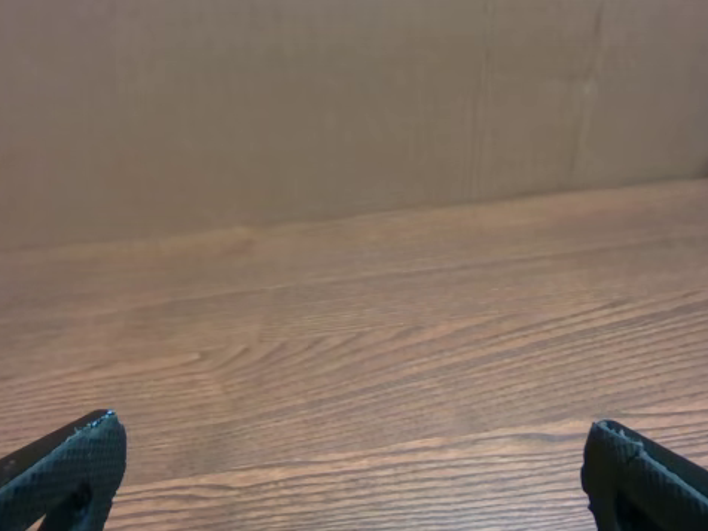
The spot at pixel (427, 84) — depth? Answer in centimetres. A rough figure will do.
Its depth is about 55 cm.
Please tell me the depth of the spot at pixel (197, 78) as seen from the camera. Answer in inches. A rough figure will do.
Estimated at 20 in.
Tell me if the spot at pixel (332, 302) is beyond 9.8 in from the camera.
Yep.
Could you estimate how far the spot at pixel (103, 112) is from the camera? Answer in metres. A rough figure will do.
About 0.52 m from the camera.
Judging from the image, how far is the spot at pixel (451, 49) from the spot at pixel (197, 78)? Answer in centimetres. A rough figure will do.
Straight line: 28 cm.
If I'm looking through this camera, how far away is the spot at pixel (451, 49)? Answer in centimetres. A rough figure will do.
The camera is 54 cm from the spot at pixel (451, 49).
